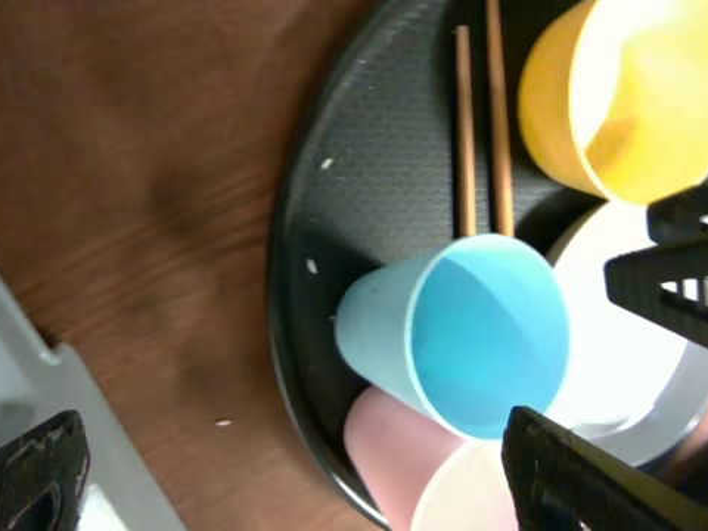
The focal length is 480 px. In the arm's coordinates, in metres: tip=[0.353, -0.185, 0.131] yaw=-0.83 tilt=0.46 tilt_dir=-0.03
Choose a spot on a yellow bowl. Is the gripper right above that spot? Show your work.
Yellow bowl: at (630, 93)
Going straight down, the gripper lands at: (201, 298)
Gap right in the image ≈ 0.253 m
Gap up in the image ≈ 0.112 m
Image right, in the arm's axes = (cos(yaw), sin(yaw)) = (cos(-0.83), sin(-0.83)) = (0.675, -0.738)
Image up, in the arm's axes = (-sin(yaw), cos(yaw)) = (0.738, 0.675)
Move = gap right × image right + gap up × image up = 0.253 × (0.675, -0.738) + 0.112 × (0.738, 0.675) = (0.253, -0.111) m
Goal = tip + move = (0.353, -0.185) + (0.253, -0.111) = (0.606, -0.296) m
Distance to move = √(0.253² + (-0.111)²) = 0.276 m
Lined up (within 0.02 m)? 0.276 ≥ 0.02, so no
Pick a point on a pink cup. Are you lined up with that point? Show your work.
Pink cup: at (434, 474)
Going straight down, the gripper lands at: (201, 298)
Gap right in the image ≈ 0.075 m
Gap up in the image ≈ -0.055 m
Image right, in the arm's axes = (cos(yaw), sin(yaw)) = (cos(-0.83), sin(-0.83)) = (0.675, -0.738)
Image up, in the arm's axes = (-sin(yaw), cos(yaw)) = (0.738, 0.675)
Move = gap right × image right + gap up × image up = 0.075 × (0.675, -0.738) + (-0.055) × (0.738, 0.675) = (0.010, -0.092) m
Goal = tip + move = (0.353, -0.185) + (0.010, -0.092) = (0.363, -0.277) m
Distance to move = √(0.010² + (-0.092)²) = 0.093 m
Lined up (within 0.02 m)? 0.093 ≥ 0.02, so no
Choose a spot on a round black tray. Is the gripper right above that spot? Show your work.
Round black tray: at (365, 199)
Going straight down, the gripper lands at: (201, 298)
Gap right in the image ≈ 0.084 m
Gap up in the image ≈ 0.047 m
Image right, in the arm's axes = (cos(yaw), sin(yaw)) = (cos(-0.83), sin(-0.83)) = (0.675, -0.738)
Image up, in the arm's axes = (-sin(yaw), cos(yaw)) = (0.738, 0.675)
Move = gap right × image right + gap up × image up = 0.084 × (0.675, -0.738) + 0.047 × (0.738, 0.675) = (0.091, -0.030) m
Goal = tip + move = (0.353, -0.185) + (0.091, -0.030) = (0.444, -0.215) m
Distance to move = √(0.091² + (-0.030)²) = 0.096 m
Lined up (within 0.02 m)? 0.096 ≥ 0.02, so no
